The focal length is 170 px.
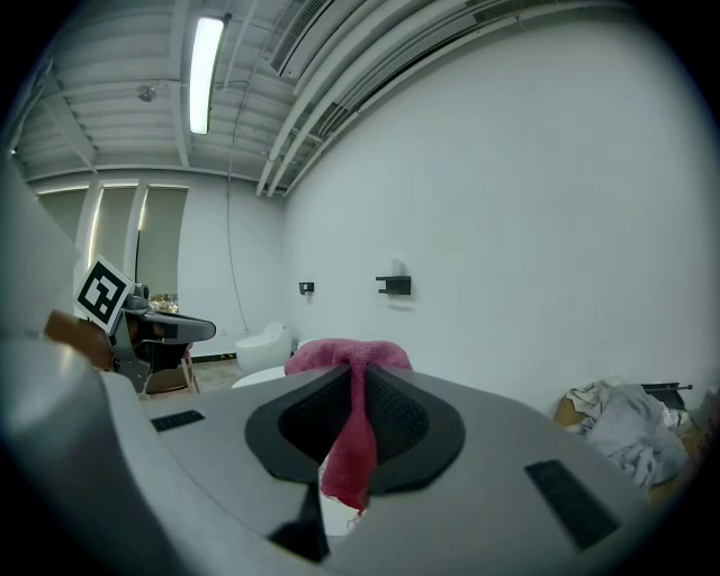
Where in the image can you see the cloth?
[351, 433]

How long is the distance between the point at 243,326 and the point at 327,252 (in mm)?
1921

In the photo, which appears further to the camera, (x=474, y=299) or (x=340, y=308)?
(x=340, y=308)

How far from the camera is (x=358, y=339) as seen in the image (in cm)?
117.9

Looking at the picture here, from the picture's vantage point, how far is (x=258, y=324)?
238.8 cm

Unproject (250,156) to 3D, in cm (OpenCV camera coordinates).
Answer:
(-162.2, -188.6, 188.0)

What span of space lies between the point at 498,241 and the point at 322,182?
5.448 feet

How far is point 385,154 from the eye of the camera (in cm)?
93.7

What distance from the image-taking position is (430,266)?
0.77 m

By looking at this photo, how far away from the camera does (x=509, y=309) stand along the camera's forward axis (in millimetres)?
511

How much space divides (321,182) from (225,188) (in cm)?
183.5

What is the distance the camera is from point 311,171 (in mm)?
1829

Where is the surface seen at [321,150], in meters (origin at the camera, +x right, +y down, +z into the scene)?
(-0.416, -1.412, 1.480)

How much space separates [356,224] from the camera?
46.31 inches

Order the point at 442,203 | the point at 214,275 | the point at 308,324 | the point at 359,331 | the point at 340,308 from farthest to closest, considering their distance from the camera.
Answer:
1. the point at 214,275
2. the point at 308,324
3. the point at 340,308
4. the point at 359,331
5. the point at 442,203

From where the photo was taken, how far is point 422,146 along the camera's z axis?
73.9 cm

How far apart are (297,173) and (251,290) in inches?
77.33

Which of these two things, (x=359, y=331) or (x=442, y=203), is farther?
(x=359, y=331)
